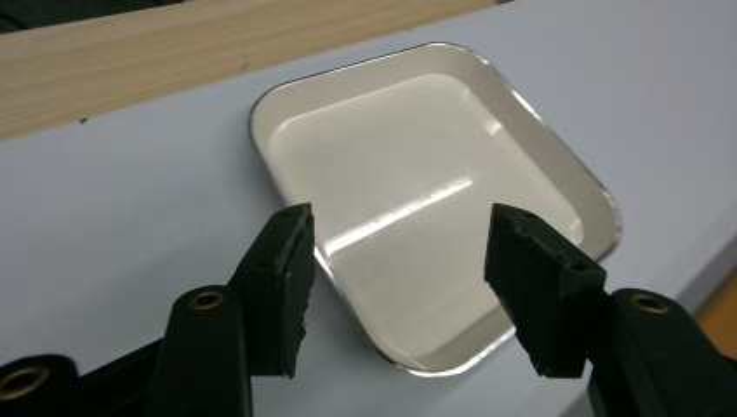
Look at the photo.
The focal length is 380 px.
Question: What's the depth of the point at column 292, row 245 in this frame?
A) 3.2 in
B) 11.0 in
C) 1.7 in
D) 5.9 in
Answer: A) 3.2 in

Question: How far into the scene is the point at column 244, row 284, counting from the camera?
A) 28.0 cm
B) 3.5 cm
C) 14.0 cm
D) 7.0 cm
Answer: D) 7.0 cm

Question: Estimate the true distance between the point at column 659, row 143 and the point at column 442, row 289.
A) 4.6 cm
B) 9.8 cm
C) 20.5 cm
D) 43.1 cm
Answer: C) 20.5 cm

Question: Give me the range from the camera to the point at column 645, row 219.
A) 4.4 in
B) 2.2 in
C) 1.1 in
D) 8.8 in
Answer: D) 8.8 in

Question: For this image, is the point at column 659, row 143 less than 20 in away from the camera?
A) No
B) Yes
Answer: B) Yes

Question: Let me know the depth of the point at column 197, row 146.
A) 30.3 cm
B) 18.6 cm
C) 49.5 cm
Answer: B) 18.6 cm

